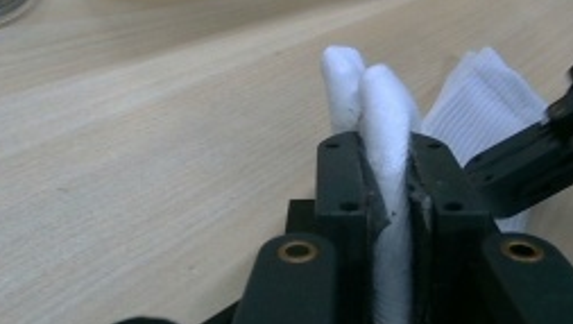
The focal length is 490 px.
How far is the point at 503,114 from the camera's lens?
0.896 ft

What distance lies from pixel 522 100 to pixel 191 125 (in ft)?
0.663

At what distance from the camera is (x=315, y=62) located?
0.792ft

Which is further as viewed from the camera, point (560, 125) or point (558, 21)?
point (558, 21)

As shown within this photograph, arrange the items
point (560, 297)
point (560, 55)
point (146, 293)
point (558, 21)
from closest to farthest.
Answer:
point (560, 297) → point (146, 293) → point (560, 55) → point (558, 21)

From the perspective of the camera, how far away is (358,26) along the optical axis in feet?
0.891

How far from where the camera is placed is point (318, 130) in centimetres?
22.0

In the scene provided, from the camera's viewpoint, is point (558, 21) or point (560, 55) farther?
point (558, 21)

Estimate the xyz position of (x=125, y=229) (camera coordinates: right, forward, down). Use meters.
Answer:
(-0.050, 0.163, 0.021)

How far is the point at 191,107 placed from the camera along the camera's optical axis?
0.647 feet

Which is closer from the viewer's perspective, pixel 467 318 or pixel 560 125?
pixel 467 318

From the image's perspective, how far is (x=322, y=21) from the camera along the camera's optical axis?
0.259m

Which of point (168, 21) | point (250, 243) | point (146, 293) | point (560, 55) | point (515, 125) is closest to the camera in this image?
point (146, 293)

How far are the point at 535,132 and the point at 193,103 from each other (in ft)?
0.442

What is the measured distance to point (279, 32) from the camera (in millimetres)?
240

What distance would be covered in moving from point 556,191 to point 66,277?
0.167m

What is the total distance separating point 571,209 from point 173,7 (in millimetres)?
244

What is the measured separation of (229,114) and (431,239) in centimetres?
13.9

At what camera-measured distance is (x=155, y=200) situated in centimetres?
17.2

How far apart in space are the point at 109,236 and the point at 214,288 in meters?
0.036

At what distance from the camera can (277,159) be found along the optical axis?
0.202 m

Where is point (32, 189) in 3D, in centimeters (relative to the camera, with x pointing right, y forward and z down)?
(-7.6, 15.7, 0.8)

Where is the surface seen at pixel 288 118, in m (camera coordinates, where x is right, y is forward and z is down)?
(0.001, 0.216, -0.019)
